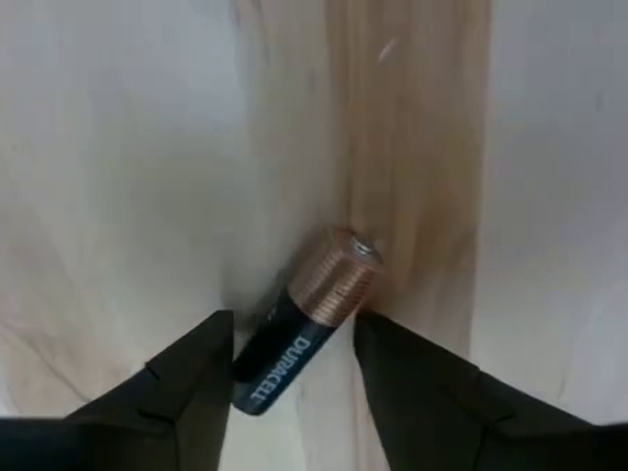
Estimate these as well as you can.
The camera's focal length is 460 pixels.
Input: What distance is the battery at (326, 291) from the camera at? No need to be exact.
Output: 0.09 metres
